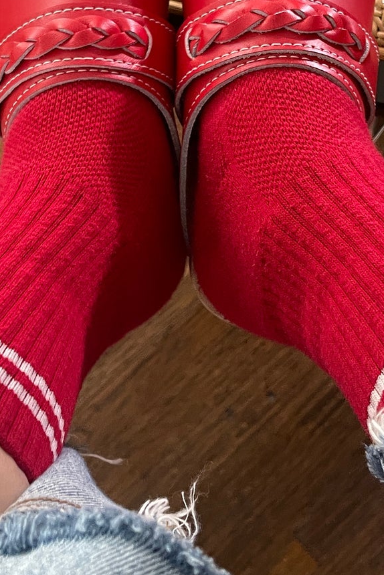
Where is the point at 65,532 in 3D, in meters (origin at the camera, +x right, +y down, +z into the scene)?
(-0.04, 0.09, 0.35)

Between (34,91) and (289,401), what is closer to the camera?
(34,91)

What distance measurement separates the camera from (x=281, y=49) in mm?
602

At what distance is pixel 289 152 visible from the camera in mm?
585

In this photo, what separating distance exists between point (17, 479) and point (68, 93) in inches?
10.7

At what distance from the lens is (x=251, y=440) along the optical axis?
86 cm

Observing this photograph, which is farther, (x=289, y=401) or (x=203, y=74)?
(x=289, y=401)

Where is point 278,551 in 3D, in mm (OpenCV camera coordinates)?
(76, 225, 848)

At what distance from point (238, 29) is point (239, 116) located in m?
0.06

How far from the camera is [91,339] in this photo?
22.9 inches

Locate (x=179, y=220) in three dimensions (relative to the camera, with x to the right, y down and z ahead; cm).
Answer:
(-1, -5, 66)

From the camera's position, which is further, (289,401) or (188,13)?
(289,401)

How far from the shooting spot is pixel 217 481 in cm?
85

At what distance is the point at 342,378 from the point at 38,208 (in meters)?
0.21

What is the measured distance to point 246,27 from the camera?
60 cm

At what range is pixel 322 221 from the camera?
21.6 inches

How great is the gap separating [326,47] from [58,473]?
0.31 metres

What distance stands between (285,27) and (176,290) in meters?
0.32

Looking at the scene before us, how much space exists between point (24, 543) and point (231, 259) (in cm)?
29

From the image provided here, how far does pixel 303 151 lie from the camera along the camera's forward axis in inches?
22.8

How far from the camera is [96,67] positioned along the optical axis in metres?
0.60
